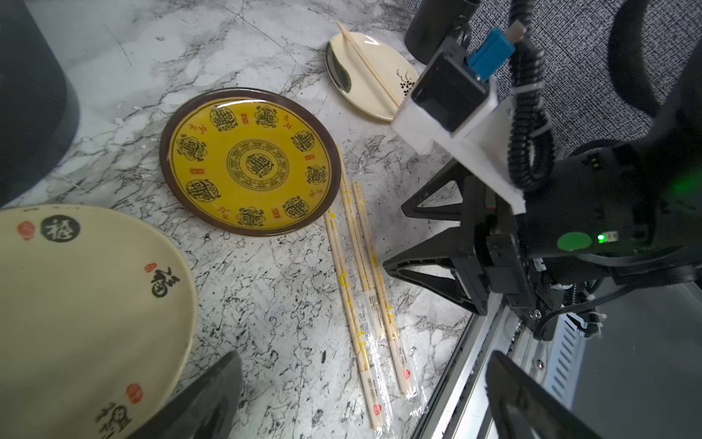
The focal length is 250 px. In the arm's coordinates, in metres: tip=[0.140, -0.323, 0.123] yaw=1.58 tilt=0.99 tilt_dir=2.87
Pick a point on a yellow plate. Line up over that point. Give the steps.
Yellow plate: pixel (252, 165)
Where the gripper would land: (302, 358)
Offset right in the picture ~ -0.062 m
Offset up in the picture ~ 0.148 m
Picture right, in the arm's axes = (cos(yaw), sin(yaw)) = (cos(1.58), sin(1.58)) = (-0.009, 1.000)
Picture up, in the arm's axes = (-sin(yaw), cos(yaw)) = (-1.000, -0.009)
Move = offset right * picture right + offset up * picture up = -0.062 * (-0.009, 1.000) + 0.148 * (-1.000, -0.009) = (-0.147, -0.063) m
Goal = tip + move = (0.140, -0.323) + (-0.147, -0.063) = (-0.007, -0.386) m
Distance to move = sqrt((-0.147)**2 + (-0.063)**2) = 0.160 m
Already lined up (within 0.02 m)? 0.160 >= 0.02, so no
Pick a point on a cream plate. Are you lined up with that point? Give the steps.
Cream plate: pixel (98, 293)
Where the gripper would land: (302, 358)
Offset right in the picture ~ -0.132 m
Offset up in the picture ~ 0.034 m
Picture right, in the arm's axes = (cos(yaw), sin(yaw)) = (cos(1.58), sin(1.58)) = (-0.009, 1.000)
Picture up, in the arm's axes = (-sin(yaw), cos(yaw)) = (-1.000, -0.009)
Move = offset right * picture right + offset up * picture up = -0.132 * (-0.009, 1.000) + 0.034 * (-1.000, -0.009) = (-0.033, -0.132) m
Goal = tip + move = (0.140, -0.323) + (-0.033, -0.132) = (0.107, -0.455) m
Distance to move = sqrt((-0.033)**2 + (-0.132)**2) = 0.136 m
Lined up (within 0.02 m)? 0.136 >= 0.02, so no
